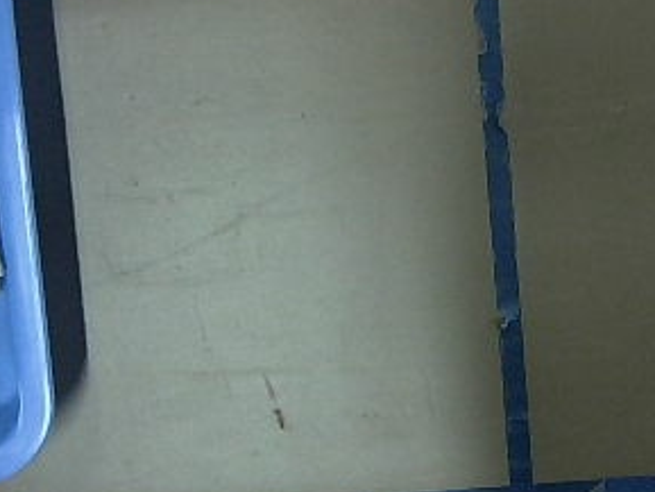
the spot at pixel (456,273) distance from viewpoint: 44.0 centimeters
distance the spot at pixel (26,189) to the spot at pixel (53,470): 13.2 centimeters
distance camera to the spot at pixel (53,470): 47.0 centimeters
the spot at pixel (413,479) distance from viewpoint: 46.0 centimeters
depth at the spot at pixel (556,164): 42.8 centimeters
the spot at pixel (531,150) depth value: 42.7 centimeters
